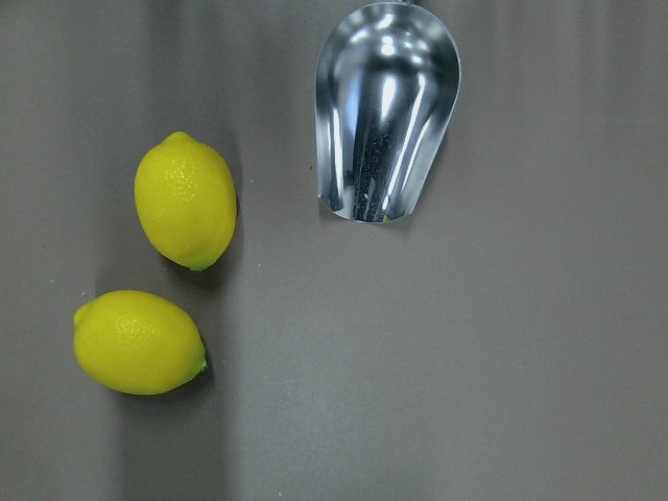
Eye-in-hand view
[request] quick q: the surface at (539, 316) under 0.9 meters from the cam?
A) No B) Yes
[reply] B) Yes
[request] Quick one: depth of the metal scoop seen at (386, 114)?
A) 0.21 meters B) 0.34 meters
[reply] B) 0.34 meters
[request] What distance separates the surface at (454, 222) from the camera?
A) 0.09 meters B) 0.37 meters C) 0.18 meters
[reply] B) 0.37 meters
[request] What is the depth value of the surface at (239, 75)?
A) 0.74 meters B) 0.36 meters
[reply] B) 0.36 meters
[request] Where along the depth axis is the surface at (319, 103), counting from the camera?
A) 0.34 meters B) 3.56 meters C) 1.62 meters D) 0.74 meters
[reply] A) 0.34 meters
